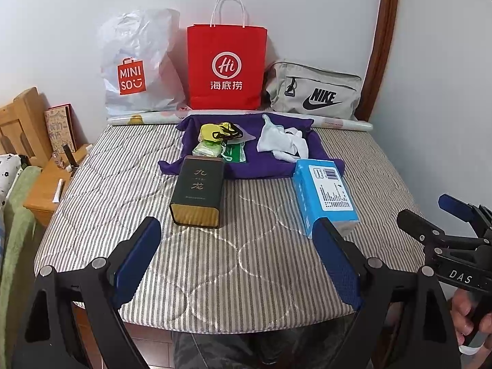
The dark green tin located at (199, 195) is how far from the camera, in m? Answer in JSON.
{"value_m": 0.323}
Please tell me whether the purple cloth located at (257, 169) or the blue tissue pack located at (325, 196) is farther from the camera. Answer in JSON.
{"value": "purple cloth"}
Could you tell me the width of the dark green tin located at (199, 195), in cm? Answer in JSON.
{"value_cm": 7.8}
